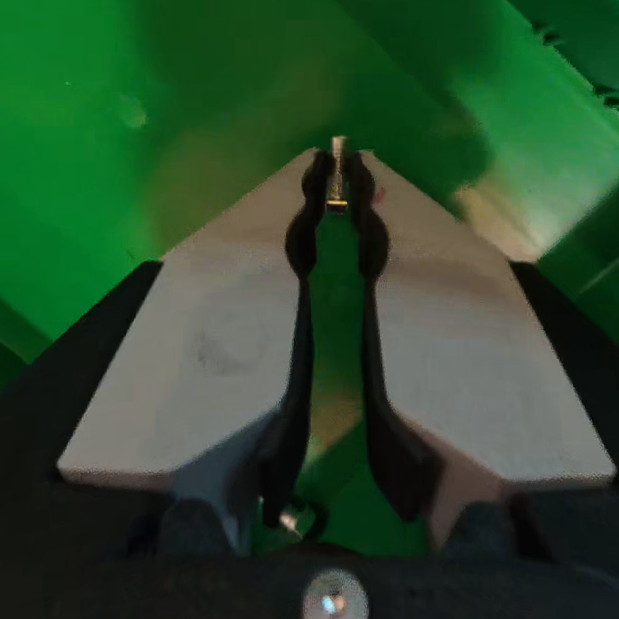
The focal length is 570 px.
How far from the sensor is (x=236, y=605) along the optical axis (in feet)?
0.183

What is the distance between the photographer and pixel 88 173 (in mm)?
171

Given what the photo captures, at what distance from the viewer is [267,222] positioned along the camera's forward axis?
10.5 cm

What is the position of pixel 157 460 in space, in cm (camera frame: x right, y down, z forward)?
(-1.7, 1.6, 7.1)

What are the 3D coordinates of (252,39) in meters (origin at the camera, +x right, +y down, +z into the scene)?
(-0.015, -0.075, 0.146)

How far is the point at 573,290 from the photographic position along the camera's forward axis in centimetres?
16.3

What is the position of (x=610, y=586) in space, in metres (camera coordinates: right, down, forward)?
(0.027, 0.024, 0.056)

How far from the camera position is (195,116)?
15.8 cm

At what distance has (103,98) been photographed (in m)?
0.160

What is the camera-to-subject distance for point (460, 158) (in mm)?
152

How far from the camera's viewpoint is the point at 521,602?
55mm

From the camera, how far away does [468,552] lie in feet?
0.201
